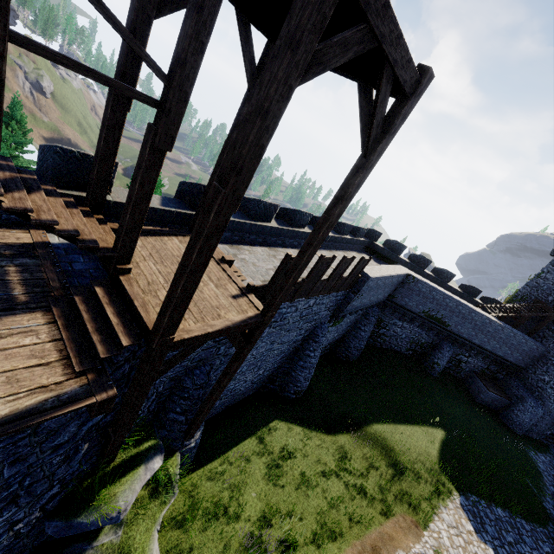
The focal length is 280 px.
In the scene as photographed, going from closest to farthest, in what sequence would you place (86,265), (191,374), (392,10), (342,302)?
1. (392,10)
2. (86,265)
3. (191,374)
4. (342,302)

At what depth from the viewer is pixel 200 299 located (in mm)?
6559

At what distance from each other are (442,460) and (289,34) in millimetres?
21136

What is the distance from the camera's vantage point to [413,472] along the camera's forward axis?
14875mm

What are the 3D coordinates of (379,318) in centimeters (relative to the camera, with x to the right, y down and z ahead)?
(870, 356, 2350)

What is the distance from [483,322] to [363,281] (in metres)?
15.6

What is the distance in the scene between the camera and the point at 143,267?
645 centimetres

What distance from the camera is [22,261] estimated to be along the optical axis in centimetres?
573

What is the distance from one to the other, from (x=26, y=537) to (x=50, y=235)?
21.2 feet

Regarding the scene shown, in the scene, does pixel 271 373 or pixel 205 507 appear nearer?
pixel 205 507

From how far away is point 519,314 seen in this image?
79.0 feet

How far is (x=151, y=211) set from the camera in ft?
27.6

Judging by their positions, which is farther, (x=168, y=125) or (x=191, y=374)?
(x=191, y=374)

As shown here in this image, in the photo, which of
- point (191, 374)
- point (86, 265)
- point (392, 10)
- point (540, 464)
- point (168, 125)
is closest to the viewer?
point (392, 10)

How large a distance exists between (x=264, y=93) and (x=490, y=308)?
1161 inches

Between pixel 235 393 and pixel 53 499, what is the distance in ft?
28.8

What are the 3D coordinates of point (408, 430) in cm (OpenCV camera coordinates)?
(831, 973, 1755)

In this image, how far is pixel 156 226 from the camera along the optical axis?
29.1 feet

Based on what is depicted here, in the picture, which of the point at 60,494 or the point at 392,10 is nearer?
the point at 392,10

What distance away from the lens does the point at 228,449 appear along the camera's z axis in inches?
492

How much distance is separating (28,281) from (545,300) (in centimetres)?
3742

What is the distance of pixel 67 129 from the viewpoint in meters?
77.4

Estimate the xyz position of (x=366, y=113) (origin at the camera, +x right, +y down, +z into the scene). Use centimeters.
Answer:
(179, -325, 552)
